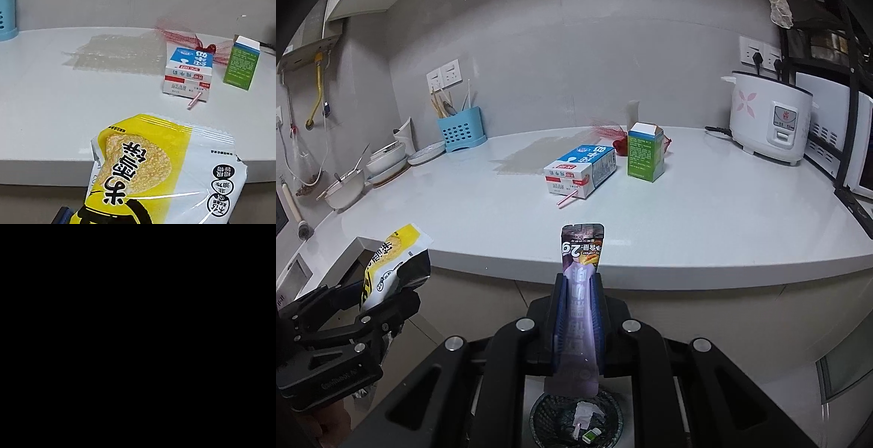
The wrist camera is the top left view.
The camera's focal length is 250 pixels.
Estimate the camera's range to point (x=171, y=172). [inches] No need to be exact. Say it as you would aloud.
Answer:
Four inches.
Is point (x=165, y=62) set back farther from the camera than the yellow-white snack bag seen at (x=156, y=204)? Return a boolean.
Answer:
True
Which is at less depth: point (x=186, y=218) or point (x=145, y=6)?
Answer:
Point (x=186, y=218).
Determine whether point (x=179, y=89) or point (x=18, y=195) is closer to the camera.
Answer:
Point (x=18, y=195).
